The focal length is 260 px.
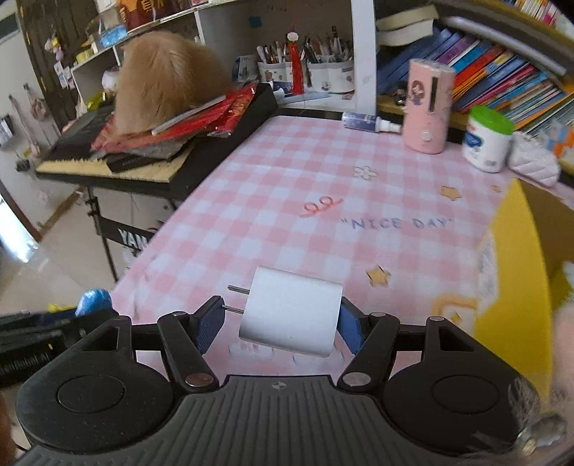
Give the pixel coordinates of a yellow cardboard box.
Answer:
(517, 272)

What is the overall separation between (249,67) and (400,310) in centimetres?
74.6

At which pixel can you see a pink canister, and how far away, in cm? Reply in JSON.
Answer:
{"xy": [427, 111], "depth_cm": 36.1}

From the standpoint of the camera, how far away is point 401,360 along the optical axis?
190mm

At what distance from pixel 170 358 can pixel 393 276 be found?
0.26 m

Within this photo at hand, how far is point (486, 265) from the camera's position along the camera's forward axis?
224mm

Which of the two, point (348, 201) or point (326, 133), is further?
point (326, 133)

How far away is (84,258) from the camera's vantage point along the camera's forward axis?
1497mm

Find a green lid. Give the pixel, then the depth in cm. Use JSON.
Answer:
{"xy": [491, 120], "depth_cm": 31.5}

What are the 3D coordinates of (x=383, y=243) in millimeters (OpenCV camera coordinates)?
(126, 6, 301)

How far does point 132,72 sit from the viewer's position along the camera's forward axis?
0.42 m

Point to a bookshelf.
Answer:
[509, 86]

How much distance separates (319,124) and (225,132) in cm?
20.2

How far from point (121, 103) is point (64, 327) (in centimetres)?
53.3

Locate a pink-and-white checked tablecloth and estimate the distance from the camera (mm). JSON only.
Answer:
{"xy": [287, 201], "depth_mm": 372}

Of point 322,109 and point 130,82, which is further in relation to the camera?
point 322,109

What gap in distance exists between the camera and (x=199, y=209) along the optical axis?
0.39 m

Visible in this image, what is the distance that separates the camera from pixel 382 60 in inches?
18.17

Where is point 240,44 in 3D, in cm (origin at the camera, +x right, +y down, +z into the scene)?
(-11.0, -60.1, 67.2)

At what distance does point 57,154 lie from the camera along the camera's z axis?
2.361 feet

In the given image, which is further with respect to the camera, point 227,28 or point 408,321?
point 227,28

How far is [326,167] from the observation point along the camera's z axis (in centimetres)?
41.7

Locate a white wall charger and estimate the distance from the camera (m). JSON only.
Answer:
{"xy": [292, 312], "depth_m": 0.120}
